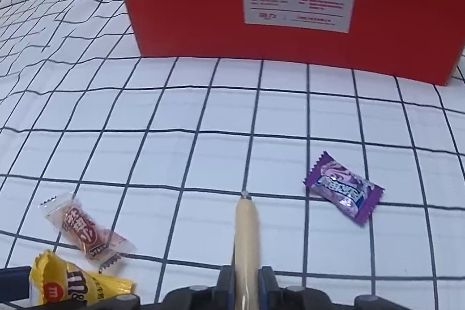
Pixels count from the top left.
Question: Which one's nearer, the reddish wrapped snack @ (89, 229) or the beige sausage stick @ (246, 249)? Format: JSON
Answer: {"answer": "beige sausage stick"}

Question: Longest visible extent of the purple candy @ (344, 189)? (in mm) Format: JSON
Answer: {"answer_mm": 44}

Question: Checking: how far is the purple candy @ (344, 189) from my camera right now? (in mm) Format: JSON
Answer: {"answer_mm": 183}

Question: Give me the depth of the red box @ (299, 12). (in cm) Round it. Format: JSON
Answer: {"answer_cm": 21}

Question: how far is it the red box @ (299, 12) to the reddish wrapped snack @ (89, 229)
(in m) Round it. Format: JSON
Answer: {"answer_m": 0.20}

